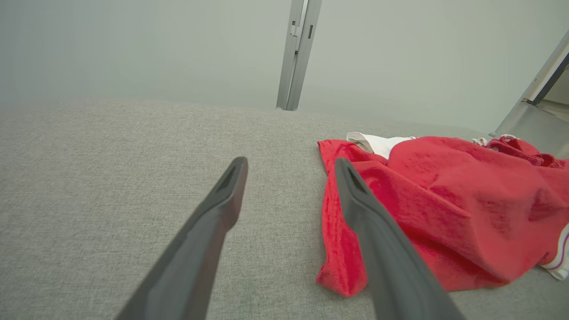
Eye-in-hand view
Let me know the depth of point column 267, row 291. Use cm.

15.7 centimetres

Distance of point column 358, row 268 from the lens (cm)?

16.2 centimetres

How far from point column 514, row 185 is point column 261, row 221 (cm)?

24.8 centimetres

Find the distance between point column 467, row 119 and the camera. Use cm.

90.2 centimetres

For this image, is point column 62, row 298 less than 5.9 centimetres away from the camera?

No

